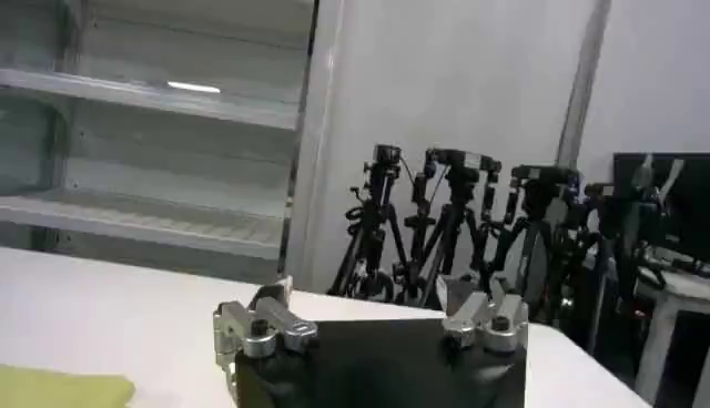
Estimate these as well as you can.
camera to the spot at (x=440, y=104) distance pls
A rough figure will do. 1.6 meters.
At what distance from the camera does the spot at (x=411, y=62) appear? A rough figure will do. 1.5 meters.
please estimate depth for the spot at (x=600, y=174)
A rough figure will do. 1.6 meters.
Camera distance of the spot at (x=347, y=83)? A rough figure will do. 1.5 meters.
